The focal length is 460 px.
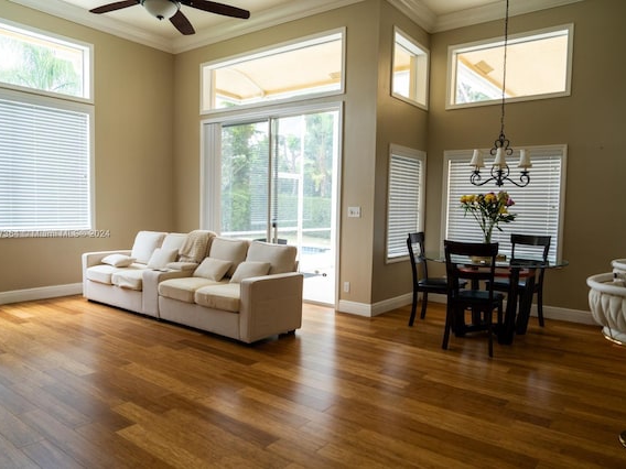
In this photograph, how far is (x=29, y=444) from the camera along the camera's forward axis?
7.82ft

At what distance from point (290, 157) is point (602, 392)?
14.3 feet

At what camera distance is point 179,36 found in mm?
6794

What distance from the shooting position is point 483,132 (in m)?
5.57

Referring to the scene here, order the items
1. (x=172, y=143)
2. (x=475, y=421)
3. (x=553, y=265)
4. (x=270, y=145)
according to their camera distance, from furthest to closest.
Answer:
(x=172, y=143) → (x=270, y=145) → (x=553, y=265) → (x=475, y=421)

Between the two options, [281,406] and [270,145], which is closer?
[281,406]

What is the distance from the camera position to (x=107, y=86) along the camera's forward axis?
6286 millimetres

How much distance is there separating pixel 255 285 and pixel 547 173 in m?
3.62

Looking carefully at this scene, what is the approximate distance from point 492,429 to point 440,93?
14.7ft

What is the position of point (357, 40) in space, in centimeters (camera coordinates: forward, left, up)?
(513, -50, 219)

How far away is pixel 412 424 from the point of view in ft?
8.74

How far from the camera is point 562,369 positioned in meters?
3.62

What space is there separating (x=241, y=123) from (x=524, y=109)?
362 centimetres

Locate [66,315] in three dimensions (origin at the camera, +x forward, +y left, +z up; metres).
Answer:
(5.05, 2.69, -0.89)

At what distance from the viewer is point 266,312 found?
13.5 feet

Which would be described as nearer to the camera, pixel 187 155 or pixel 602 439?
pixel 602 439

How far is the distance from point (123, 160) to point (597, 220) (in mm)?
6064

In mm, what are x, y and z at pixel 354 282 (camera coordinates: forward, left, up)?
(5320, -482, -559)

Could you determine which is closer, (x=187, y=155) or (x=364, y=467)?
(x=364, y=467)

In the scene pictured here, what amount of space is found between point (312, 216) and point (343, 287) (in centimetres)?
130

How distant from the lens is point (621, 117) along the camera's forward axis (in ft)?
15.5

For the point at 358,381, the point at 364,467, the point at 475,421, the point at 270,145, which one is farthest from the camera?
the point at 270,145

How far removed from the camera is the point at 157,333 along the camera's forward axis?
14.7ft
